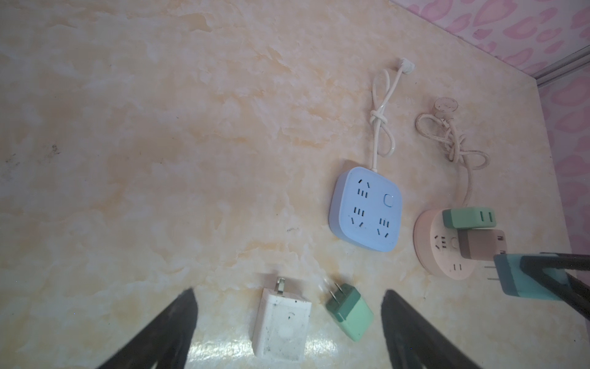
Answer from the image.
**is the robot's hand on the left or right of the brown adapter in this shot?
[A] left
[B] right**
[A] left

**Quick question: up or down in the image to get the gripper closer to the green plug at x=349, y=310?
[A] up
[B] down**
[B] down

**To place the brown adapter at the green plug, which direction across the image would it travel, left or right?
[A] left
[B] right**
[A] left

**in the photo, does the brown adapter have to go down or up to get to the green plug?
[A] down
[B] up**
[A] down

